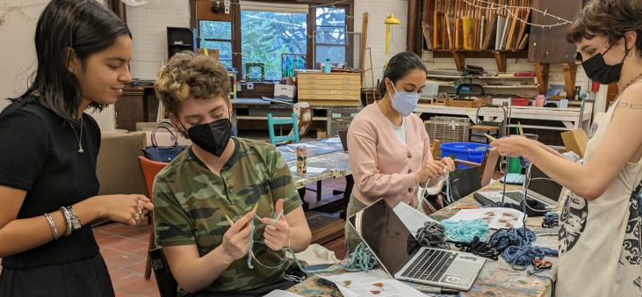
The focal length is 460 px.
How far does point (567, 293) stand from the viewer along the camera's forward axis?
1503mm

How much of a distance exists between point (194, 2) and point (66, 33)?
7.26m

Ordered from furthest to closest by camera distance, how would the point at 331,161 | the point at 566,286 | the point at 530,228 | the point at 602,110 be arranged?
the point at 602,110 → the point at 331,161 → the point at 530,228 → the point at 566,286

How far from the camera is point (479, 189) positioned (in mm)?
2891

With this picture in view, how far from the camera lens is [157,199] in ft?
4.97

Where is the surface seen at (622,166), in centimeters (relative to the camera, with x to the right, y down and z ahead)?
(89, 5, 135)

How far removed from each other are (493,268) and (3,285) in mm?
1527

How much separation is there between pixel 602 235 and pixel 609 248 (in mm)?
43

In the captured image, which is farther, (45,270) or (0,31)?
(0,31)

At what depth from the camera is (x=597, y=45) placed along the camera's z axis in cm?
146

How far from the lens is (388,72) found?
2.43 metres

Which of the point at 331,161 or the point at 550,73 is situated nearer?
the point at 331,161

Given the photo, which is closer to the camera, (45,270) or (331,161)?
(45,270)

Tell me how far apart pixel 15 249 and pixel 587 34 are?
1.76 m

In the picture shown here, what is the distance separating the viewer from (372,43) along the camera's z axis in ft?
27.9

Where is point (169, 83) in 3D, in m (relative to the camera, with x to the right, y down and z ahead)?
(-0.49, -0.21, 1.49)

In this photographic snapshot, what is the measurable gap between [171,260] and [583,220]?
4.36 ft

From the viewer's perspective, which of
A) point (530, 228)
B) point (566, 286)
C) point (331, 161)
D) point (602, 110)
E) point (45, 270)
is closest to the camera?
point (45, 270)

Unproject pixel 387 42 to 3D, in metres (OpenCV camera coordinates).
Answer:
(1.20, -1.91, 8.26)

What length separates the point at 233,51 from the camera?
8.13 m

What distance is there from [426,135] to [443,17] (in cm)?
600

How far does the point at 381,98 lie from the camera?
8.08 ft

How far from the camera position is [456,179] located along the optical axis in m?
2.81
